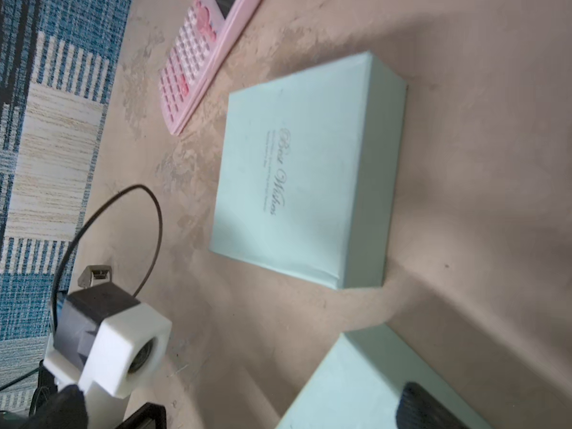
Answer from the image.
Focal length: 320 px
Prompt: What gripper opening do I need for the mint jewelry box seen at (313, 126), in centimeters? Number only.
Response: 9.5

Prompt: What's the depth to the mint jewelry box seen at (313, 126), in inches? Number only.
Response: 5.8

